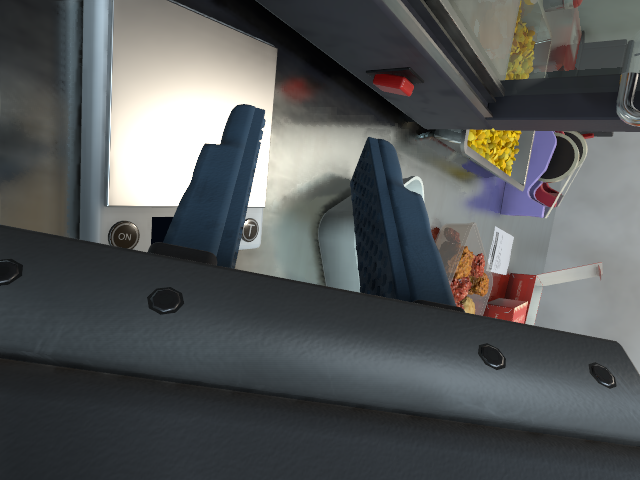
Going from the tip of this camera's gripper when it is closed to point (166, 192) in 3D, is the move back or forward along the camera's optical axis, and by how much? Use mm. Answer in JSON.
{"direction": "forward", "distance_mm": 62}

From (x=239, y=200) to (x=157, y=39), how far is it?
13.7cm

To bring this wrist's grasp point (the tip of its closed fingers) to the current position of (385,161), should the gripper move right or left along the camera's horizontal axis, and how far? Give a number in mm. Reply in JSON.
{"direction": "right", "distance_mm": 24}

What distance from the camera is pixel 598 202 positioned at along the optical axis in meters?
1.505

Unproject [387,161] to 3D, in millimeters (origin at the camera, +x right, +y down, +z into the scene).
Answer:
(21, -25, 134)

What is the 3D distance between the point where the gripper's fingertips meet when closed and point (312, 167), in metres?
0.182

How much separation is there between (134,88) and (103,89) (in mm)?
13

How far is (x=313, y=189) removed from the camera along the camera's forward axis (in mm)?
335

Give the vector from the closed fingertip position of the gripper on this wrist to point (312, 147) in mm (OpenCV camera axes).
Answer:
(-2, -38, 177)

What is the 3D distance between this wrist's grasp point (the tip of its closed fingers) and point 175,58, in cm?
10.1

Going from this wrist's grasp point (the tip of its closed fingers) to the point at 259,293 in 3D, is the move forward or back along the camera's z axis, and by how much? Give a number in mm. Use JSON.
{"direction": "back", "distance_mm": 85}

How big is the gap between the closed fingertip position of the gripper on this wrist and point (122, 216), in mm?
104

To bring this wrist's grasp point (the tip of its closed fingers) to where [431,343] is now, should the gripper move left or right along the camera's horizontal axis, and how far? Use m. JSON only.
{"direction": "right", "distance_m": 0.021}

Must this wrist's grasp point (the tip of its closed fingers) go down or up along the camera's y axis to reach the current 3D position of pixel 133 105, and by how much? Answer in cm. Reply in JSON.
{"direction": "up", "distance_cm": 2.8}

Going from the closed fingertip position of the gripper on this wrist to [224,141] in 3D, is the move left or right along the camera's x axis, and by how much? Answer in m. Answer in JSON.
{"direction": "left", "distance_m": 0.023}

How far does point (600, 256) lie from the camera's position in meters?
1.488

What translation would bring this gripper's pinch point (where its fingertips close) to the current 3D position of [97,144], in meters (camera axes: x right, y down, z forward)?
(-0.093, -0.009, 0.037)

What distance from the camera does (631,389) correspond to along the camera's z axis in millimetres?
71

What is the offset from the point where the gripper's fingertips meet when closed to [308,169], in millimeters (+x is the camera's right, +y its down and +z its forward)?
(-5, -22, 177)

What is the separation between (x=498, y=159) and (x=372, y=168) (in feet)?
1.878
